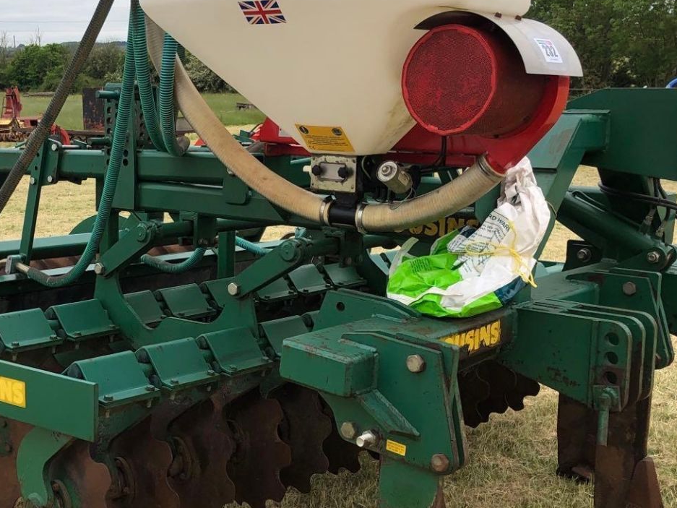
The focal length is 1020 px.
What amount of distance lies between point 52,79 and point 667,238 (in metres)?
42.1

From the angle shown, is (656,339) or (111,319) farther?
(111,319)

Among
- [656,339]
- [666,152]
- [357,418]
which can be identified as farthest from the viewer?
[666,152]

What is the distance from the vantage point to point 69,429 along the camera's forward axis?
8.32 feet

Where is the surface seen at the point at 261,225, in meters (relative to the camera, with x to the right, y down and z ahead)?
(-0.26, -0.09, 3.39)

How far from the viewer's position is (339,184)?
2.86 meters

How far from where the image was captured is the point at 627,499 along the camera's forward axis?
3157 millimetres

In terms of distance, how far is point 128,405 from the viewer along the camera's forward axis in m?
2.70

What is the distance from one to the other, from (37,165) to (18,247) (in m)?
0.64

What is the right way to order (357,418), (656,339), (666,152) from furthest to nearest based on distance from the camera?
(666,152)
(656,339)
(357,418)

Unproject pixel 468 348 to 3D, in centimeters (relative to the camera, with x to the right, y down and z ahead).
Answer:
(31, 23, 248)

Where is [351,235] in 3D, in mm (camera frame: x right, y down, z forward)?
(40, -59, 3427)

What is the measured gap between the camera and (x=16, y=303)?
13.3 feet

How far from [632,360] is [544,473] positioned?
140 cm

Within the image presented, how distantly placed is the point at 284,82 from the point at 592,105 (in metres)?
1.22

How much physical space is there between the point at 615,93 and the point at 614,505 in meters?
1.28

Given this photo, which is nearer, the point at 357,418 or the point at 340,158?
the point at 357,418

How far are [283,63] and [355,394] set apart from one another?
0.88 m

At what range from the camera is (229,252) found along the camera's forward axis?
3.87 metres

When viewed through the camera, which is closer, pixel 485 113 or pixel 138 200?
pixel 485 113

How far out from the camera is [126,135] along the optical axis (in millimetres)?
3311

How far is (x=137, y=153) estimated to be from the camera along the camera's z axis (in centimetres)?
332

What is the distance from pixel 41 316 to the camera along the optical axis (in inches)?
129
